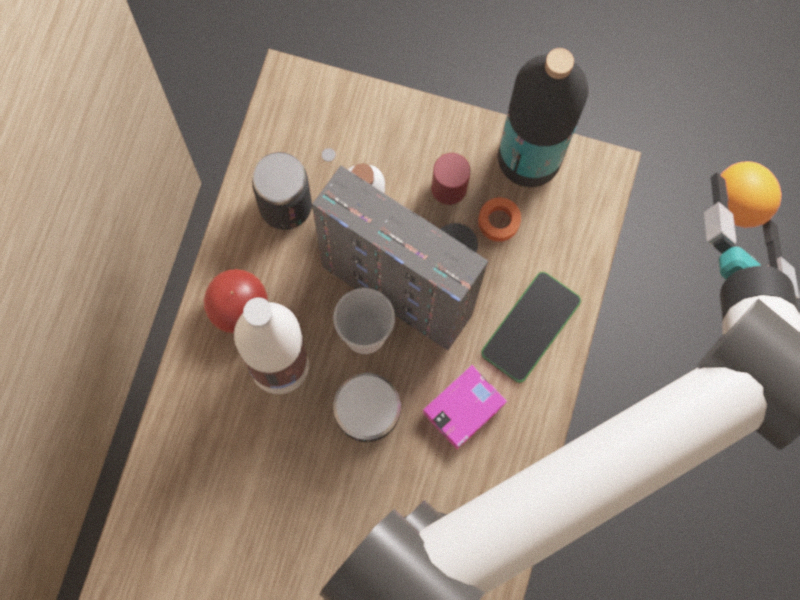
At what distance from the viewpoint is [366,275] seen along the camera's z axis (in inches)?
63.29

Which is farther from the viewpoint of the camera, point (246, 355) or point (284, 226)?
point (284, 226)

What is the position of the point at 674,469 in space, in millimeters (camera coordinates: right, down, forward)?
(249, 154, 1184)

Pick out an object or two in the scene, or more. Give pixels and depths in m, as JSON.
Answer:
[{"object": "cylinder", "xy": [450, 178], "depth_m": 1.682}, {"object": "box", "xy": [464, 407], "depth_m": 1.655}]

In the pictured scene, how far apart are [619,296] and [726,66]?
0.54 meters

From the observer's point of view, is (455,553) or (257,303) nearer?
(455,553)

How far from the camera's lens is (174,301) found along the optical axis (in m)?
2.50

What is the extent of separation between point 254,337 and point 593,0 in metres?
1.48

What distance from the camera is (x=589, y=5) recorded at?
2665mm

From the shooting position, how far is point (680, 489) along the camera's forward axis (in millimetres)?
2430

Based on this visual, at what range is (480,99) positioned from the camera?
8.571ft

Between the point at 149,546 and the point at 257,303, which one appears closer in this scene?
the point at 257,303

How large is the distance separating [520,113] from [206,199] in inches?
44.61

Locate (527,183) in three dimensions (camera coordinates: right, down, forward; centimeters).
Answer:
(17.0, -15.6, 174.2)

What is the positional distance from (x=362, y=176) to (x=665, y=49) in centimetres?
122.6

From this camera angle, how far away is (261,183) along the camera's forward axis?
1.63 meters

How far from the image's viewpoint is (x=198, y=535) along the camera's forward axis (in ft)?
5.38

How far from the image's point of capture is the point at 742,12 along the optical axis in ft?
8.74
